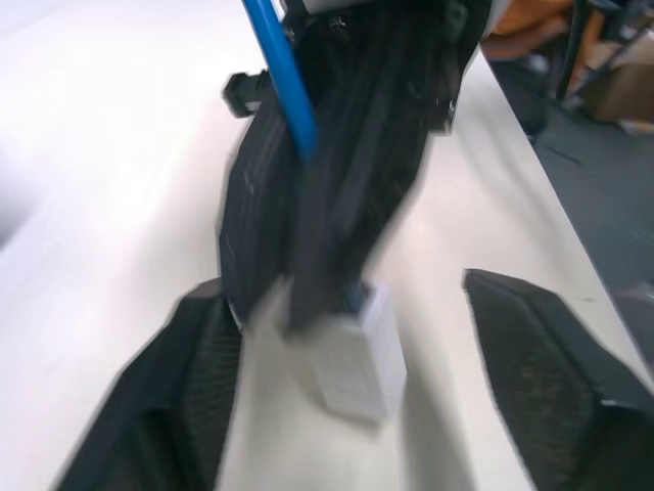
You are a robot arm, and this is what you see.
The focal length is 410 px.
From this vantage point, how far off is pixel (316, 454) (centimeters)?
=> 11.4 cm
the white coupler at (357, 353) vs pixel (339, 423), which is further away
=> pixel (339, 423)
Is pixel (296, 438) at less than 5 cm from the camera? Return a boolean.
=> false
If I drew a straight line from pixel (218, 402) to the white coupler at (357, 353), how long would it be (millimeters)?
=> 36 mm
